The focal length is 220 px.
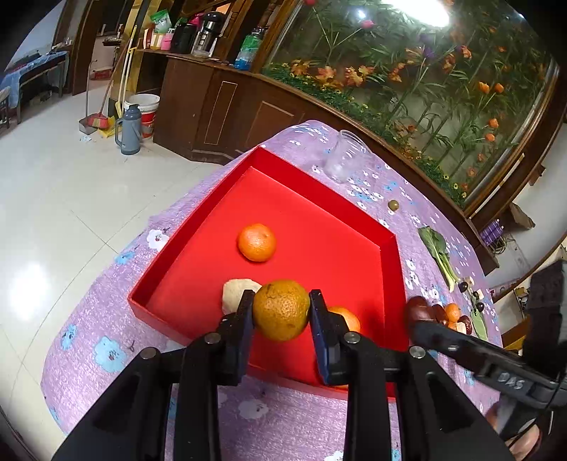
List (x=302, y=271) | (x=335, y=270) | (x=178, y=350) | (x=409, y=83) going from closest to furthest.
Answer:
1. (x=178, y=350)
2. (x=302, y=271)
3. (x=335, y=270)
4. (x=409, y=83)

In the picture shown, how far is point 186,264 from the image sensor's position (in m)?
0.162

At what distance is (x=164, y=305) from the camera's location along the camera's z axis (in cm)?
13.5

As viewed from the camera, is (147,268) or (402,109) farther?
(402,109)

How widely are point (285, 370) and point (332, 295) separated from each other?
0.314 ft

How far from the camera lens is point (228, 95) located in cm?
115.9

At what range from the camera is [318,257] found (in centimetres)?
24.0

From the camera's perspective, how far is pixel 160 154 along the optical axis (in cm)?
135.8

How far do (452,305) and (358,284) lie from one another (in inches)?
8.78

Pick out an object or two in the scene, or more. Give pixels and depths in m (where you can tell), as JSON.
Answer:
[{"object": "dull orange tangerine", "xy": [281, 309], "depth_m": 0.103}, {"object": "bright tangerine", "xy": [257, 242], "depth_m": 0.180}, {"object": "clear glass", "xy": [344, 160]}, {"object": "red tray", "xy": [198, 241], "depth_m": 0.180}, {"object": "tiled floor", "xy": [71, 213]}]

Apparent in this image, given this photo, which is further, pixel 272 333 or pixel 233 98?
pixel 233 98

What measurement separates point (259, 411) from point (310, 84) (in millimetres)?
1462

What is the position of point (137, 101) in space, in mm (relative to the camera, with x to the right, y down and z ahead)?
(-1125, -1064, 1148)

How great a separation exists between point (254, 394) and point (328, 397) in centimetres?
6.4

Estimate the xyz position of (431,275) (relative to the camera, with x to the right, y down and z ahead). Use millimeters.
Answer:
(293, 71, 352)

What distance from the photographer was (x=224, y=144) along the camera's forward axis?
4.787 ft

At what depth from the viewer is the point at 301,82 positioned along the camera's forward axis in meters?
1.097

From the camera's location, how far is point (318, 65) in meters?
1.010
